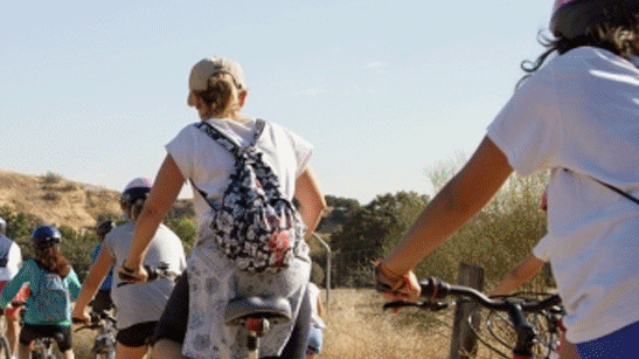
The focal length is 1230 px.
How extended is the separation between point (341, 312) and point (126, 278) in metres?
13.6

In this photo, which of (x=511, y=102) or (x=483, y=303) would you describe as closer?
(x=511, y=102)

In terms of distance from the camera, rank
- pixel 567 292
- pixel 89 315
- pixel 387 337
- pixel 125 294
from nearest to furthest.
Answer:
pixel 567 292, pixel 125 294, pixel 89 315, pixel 387 337

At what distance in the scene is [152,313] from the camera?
20.3 ft

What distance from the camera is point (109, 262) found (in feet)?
21.6

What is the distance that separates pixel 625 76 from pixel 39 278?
812 centimetres

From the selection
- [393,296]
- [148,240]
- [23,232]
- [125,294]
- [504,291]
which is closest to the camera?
[393,296]

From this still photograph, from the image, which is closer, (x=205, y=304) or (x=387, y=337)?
(x=205, y=304)

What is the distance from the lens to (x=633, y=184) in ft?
8.14

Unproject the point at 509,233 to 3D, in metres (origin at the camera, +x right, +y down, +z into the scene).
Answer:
(2.57, 0.73, 16.71)

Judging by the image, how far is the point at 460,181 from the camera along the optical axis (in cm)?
274

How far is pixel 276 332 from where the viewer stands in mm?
4659

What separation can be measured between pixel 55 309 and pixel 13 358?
104 inches

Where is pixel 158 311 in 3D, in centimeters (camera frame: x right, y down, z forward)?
(-82, 67, 625)

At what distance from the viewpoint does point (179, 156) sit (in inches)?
185

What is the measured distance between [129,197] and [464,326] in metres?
4.37

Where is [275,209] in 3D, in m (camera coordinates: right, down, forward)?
(-0.16, 0.11, 4.53)

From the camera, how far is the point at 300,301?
15.5 feet

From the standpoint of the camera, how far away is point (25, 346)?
10.6 m

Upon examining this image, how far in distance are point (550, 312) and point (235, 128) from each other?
155 cm

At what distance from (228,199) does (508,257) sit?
12478 millimetres

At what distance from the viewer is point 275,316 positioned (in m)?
4.55
